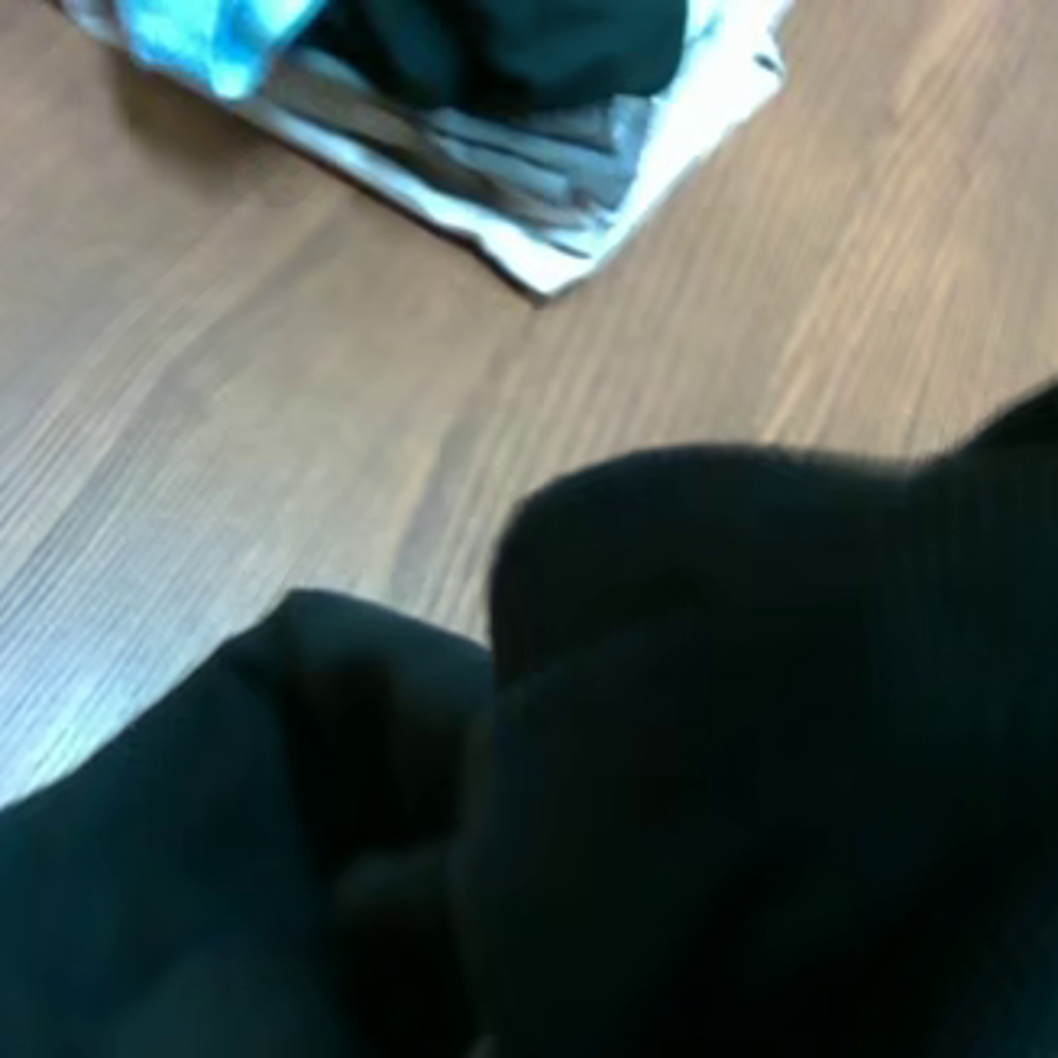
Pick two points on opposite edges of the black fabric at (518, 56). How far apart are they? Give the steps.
Real span ≈ 13.6 cm
Edges: (338, 56), (681, 56)
Apparent span = 681 - 338 = 343 px
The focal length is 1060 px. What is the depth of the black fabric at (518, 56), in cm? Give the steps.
Depth = focal length × real span / apparent span = 1060 × 13.6 / 343 = 42.0 cm
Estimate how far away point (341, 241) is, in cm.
45.3
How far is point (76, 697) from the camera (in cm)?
34.4
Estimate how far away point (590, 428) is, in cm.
46.0
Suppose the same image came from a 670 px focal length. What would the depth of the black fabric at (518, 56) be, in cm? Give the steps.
Depth = focal length × real span / apparent span = 670 × 13.6 / 343 = 26.6 cm
